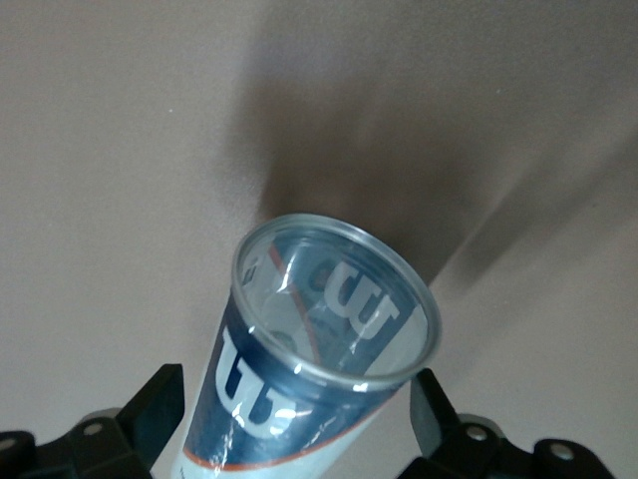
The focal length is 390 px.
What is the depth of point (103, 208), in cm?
18.1
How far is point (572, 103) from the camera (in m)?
0.122
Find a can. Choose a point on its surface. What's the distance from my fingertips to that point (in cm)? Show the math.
Where the fingertips would meet: pixel (297, 390), depth ≈ 16.4 cm
Can: pixel (331, 321), depth ≈ 15.9 cm
Ahead = object depth - fingertip depth = 15.9 - 16.4 = -0.5 cm
Right of the fingertips ≈ 1.4 cm
Down from the fingertips ≈ -3.0 cm
Straight-line distance = sqrt(ahead^2 + right^2 + down^2) = sqrt((-0.5)^2 + 1.4^2 + (-3.0)^2) = 3.3 cm
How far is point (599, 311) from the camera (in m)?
0.164
